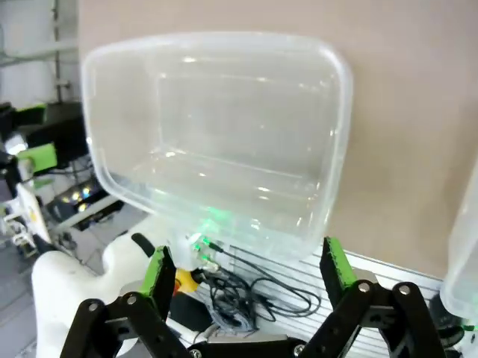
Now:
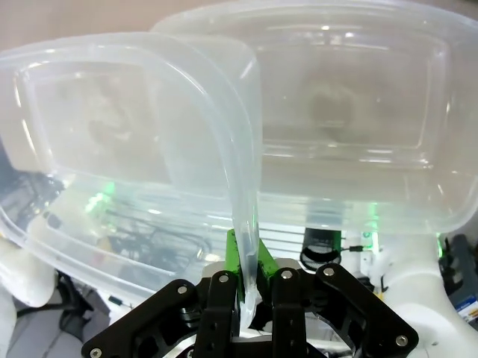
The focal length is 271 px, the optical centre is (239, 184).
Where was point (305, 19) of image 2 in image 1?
out of view
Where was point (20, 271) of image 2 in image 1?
hidden
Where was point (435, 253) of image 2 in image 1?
out of view
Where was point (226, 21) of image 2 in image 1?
out of view
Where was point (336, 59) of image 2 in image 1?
out of view
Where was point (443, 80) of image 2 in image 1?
out of view
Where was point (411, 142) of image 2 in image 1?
out of view
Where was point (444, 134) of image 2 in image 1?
out of view
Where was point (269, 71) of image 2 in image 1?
out of view
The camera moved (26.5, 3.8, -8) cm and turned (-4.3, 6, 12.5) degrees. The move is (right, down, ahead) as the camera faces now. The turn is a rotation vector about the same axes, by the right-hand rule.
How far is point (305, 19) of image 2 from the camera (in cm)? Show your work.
Match in image 1: out of view, so can't triangulate
Estimated depth ≈ 24.2 cm
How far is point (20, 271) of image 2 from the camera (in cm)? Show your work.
Match in image 1: hidden, so can't triangulate
Estimated depth ≈ 43.1 cm
